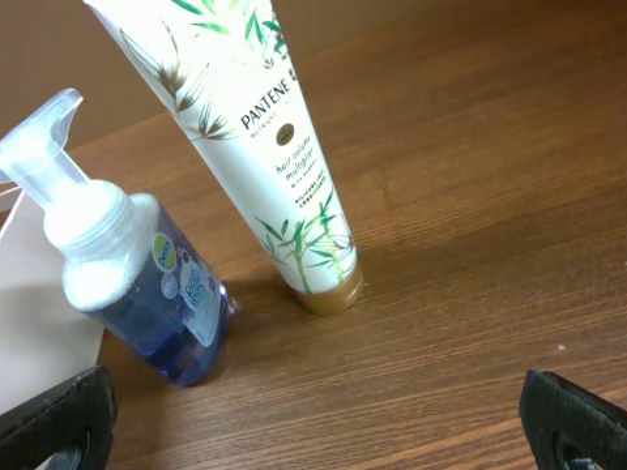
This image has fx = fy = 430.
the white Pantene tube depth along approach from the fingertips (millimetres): 93
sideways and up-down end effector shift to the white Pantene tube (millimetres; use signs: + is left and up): 45, 69
